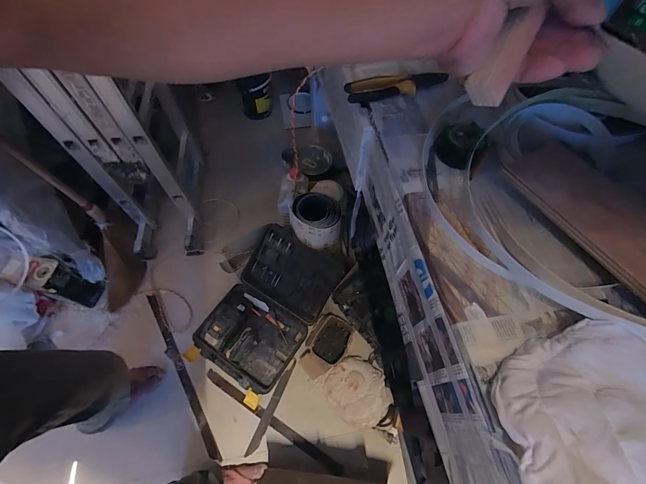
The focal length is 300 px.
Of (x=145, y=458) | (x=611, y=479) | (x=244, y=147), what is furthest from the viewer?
(x=244, y=147)

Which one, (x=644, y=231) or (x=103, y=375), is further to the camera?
(x=103, y=375)

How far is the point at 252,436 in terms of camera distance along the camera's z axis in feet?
3.097

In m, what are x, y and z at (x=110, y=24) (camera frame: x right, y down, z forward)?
(-0.122, -0.125, 0.174)

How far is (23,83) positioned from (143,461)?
3.510 ft

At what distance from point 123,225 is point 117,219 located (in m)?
0.049

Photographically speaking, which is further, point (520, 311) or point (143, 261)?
point (143, 261)

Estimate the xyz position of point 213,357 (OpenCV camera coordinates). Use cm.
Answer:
(-36.9, 38.8, 101.7)

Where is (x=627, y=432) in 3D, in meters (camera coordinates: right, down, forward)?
(0.274, 0.172, 0.273)

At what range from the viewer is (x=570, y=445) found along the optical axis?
0.893 ft

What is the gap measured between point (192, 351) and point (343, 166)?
36.37 inches

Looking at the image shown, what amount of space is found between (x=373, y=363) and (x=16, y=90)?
49.16 inches

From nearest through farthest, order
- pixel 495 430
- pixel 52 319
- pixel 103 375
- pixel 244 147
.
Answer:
pixel 495 430
pixel 103 375
pixel 52 319
pixel 244 147

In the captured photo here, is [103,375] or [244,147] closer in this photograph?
[103,375]

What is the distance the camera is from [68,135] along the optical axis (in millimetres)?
865

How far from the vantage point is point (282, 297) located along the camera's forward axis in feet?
3.647

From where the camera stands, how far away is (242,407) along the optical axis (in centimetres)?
98.6

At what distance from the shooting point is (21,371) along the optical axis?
47.9cm

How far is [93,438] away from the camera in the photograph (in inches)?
35.59

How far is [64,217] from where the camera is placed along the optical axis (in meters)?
1.031

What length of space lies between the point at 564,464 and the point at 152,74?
1.447 ft

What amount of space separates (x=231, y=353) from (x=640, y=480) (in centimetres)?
93.8

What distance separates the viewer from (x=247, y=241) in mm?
1164
